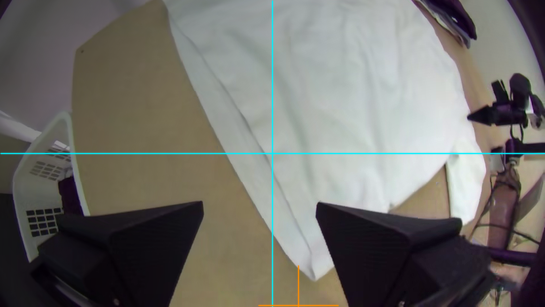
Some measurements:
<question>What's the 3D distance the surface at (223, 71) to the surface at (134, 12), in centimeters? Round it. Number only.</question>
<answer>26</answer>
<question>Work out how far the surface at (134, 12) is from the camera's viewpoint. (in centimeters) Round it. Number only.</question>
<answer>24</answer>
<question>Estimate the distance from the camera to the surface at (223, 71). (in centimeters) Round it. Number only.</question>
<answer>23</answer>
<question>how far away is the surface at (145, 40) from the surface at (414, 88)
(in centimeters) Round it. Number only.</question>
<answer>47</answer>
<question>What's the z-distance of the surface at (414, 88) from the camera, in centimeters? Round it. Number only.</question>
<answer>25</answer>
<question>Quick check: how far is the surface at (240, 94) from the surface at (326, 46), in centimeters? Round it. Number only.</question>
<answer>15</answer>
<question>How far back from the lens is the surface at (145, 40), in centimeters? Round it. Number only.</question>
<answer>24</answer>
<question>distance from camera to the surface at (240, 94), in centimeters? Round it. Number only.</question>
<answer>23</answer>
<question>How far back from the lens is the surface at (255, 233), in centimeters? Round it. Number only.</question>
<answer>21</answer>
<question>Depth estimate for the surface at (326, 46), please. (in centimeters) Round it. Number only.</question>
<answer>24</answer>
